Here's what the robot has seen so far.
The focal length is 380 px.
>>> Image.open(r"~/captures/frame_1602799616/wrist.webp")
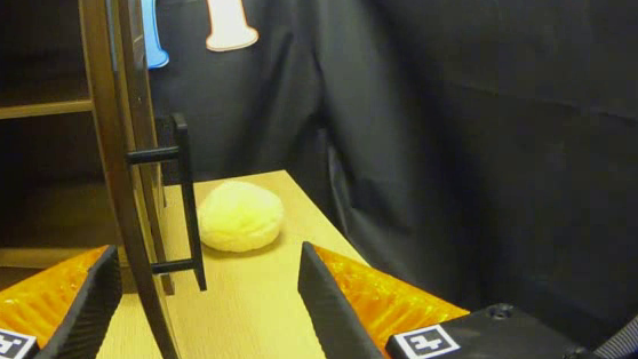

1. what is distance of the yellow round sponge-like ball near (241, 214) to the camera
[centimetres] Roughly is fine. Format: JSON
{"answer_cm": 64}
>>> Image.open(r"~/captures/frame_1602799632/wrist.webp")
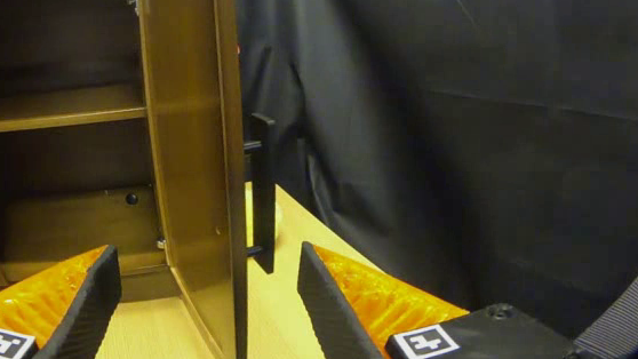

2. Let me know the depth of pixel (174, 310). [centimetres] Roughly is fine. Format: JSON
{"answer_cm": 55}
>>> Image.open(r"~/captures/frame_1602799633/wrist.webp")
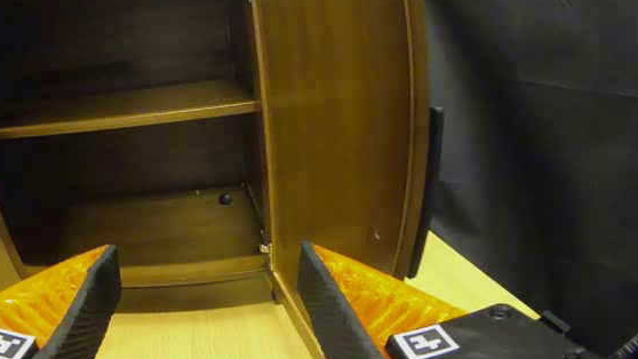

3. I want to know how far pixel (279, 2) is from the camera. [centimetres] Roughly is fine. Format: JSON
{"answer_cm": 27}
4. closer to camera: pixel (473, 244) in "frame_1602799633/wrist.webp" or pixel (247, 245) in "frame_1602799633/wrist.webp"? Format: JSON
{"answer": "pixel (247, 245) in \"frame_1602799633/wrist.webp\""}
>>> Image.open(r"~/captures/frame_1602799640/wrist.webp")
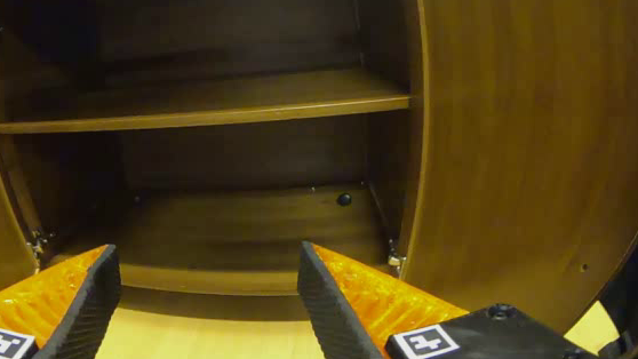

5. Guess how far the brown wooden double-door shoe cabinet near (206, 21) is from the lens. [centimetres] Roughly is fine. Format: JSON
{"answer_cm": 62}
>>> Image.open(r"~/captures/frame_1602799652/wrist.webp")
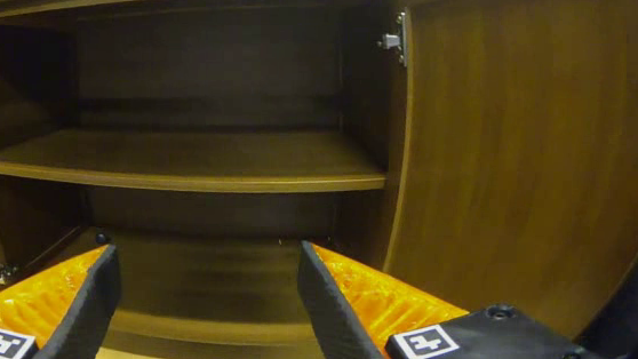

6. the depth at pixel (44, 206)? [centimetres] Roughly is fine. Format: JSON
{"answer_cm": 54}
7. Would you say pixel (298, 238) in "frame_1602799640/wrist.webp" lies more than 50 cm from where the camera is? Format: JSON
{"answer": true}
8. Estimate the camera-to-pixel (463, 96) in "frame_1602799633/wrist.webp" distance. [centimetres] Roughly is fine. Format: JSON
{"answer_cm": 93}
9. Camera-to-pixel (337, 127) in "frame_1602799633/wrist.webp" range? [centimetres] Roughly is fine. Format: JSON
{"answer_cm": 24}
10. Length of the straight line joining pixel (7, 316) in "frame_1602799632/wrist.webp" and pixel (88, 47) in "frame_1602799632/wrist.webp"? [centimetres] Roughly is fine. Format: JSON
{"answer_cm": 75}
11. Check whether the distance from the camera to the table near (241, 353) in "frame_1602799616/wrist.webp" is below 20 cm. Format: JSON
{"answer": false}
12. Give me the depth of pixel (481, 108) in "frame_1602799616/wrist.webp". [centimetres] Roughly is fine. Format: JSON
{"answer_cm": 69}
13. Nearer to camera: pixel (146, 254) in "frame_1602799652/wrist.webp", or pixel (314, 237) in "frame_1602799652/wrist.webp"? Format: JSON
{"answer": "pixel (146, 254) in \"frame_1602799652/wrist.webp\""}
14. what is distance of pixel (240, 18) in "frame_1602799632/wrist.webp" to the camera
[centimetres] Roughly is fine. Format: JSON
{"answer_cm": 111}
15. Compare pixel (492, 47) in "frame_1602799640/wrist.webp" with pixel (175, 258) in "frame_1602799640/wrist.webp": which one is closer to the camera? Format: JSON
{"answer": "pixel (492, 47) in \"frame_1602799640/wrist.webp\""}
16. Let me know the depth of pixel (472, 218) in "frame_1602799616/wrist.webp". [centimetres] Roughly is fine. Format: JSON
{"answer_cm": 82}
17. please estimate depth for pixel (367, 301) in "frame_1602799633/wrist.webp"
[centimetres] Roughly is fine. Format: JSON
{"answer_cm": 12}
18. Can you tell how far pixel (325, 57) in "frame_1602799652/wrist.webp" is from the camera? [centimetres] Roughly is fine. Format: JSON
{"answer_cm": 67}
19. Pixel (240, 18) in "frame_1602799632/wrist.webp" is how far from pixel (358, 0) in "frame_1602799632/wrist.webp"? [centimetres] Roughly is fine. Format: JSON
{"answer_cm": 45}
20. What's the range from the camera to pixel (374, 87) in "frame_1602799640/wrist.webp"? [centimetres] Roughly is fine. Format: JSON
{"answer_cm": 43}
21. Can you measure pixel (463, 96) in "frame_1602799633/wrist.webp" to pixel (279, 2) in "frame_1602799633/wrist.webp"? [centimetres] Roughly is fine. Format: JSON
{"answer_cm": 79}
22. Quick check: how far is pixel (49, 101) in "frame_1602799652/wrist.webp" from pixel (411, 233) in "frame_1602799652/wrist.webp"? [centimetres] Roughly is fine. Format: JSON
{"answer_cm": 62}
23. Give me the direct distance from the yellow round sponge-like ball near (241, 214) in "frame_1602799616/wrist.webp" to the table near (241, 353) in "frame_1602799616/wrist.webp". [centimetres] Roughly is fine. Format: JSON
{"answer_cm": 28}
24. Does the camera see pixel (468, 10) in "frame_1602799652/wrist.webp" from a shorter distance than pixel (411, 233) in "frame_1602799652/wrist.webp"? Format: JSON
{"answer": true}
